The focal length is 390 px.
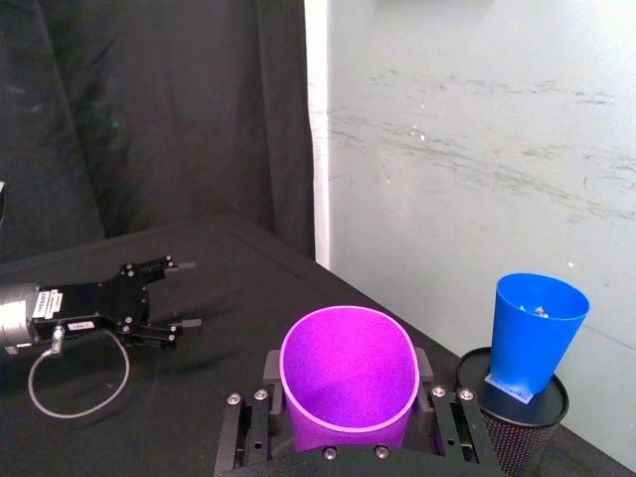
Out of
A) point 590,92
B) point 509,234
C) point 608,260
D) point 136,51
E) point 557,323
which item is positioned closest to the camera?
point 557,323

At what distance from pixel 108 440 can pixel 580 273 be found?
2.156ft

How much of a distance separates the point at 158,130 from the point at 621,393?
0.930 m

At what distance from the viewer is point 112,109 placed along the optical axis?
2.428ft

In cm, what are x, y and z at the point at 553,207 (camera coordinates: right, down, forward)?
(36.3, -4.9, 59.8)

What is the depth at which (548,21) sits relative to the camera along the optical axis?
0.538 metres

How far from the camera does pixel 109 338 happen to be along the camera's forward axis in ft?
1.683

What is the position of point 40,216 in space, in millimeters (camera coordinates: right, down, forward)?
(-506, -42, 708)

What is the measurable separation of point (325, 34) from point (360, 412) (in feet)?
3.118

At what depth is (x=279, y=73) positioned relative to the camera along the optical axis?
88.0cm

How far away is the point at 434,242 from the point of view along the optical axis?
823 millimetres

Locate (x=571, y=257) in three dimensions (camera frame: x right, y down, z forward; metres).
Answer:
(0.391, 0.029, 0.596)

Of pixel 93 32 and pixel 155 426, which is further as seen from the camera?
pixel 93 32

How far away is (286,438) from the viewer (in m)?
0.375

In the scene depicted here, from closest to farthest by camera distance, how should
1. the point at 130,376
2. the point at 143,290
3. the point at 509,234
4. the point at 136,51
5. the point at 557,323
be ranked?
the point at 557,323, the point at 143,290, the point at 130,376, the point at 509,234, the point at 136,51

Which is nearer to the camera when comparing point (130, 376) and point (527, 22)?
point (130, 376)

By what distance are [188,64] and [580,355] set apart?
0.878 metres

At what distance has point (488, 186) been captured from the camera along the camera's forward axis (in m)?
0.683

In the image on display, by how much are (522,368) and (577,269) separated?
15.08 inches

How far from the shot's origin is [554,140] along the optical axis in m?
0.572

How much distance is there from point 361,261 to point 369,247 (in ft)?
0.208

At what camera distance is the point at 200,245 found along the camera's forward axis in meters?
0.763

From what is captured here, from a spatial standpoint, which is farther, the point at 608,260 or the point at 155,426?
the point at 608,260
